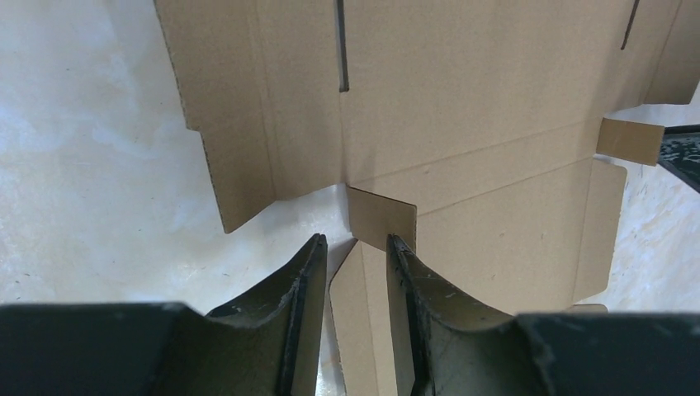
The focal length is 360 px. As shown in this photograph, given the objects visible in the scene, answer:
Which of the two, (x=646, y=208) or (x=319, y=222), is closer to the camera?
(x=319, y=222)

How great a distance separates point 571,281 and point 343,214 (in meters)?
0.231

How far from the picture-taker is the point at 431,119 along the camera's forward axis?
0.174m

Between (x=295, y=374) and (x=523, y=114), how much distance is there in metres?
0.189

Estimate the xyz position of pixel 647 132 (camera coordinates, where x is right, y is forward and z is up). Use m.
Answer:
(0.181, 0.219, 0.041)

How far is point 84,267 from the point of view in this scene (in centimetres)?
12.8

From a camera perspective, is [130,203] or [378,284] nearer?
[130,203]

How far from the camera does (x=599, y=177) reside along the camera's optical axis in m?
0.262

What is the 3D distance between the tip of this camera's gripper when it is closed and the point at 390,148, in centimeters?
5.0

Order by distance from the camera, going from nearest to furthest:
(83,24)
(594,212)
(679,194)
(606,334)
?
1. (606,334)
2. (83,24)
3. (594,212)
4. (679,194)

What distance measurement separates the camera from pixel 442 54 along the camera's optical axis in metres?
0.164

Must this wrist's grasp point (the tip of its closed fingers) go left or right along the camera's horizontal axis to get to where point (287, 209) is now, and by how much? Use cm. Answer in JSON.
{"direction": "left", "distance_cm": 3.0}

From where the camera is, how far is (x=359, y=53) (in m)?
0.145

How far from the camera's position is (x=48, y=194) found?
0.116 metres

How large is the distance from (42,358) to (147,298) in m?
0.128

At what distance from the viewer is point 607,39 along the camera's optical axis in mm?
213

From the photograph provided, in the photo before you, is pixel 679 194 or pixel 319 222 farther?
pixel 679 194

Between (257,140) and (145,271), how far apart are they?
0.068 meters

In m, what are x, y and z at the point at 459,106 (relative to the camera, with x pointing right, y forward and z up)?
(0.052, 0.179, 0.046)

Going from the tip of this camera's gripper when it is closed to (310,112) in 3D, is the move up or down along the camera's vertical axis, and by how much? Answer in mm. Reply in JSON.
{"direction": "up", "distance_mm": 54}

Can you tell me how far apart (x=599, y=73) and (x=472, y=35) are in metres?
0.111

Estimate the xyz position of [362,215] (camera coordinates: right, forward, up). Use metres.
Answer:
(0.003, 0.163, -0.008)

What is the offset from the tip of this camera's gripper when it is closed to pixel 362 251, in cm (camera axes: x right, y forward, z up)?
(0.4, 3.4, -0.8)

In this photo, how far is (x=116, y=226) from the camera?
0.422 feet

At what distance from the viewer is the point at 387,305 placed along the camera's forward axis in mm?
204

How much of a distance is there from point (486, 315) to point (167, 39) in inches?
4.51

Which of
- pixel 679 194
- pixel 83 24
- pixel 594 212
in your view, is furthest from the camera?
pixel 679 194
